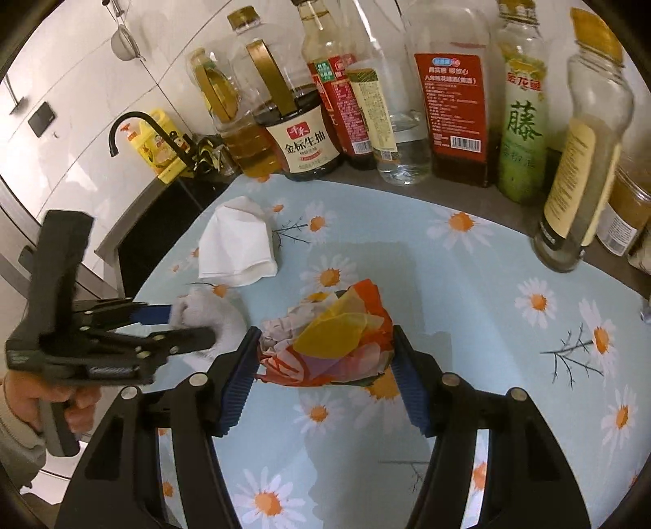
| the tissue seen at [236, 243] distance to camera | 238mm |
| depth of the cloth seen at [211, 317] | 177mm |
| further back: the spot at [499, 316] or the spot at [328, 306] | The spot at [499, 316] |
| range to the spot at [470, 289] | 169mm |
